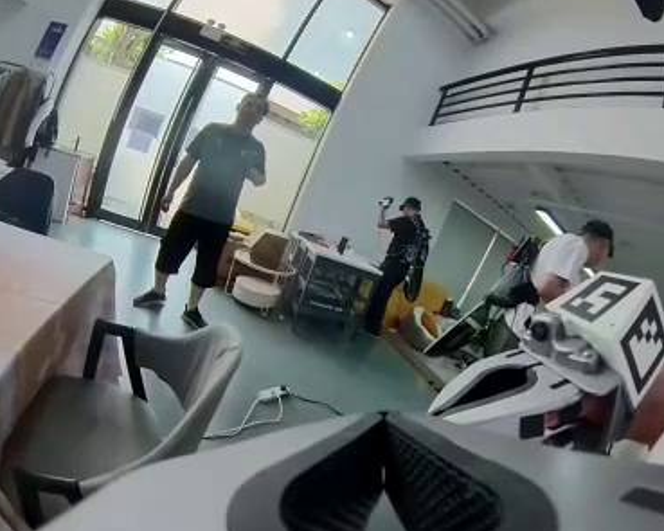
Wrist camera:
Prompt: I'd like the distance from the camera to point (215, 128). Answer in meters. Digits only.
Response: 1.803

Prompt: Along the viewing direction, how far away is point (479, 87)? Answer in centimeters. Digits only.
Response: 293.6

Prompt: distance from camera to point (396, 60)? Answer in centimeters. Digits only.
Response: 344.1

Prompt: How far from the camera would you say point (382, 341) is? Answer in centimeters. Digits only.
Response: 318.3

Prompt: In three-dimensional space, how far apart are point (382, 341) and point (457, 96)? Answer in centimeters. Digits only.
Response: 364.0

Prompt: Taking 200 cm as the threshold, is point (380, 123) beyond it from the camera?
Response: yes

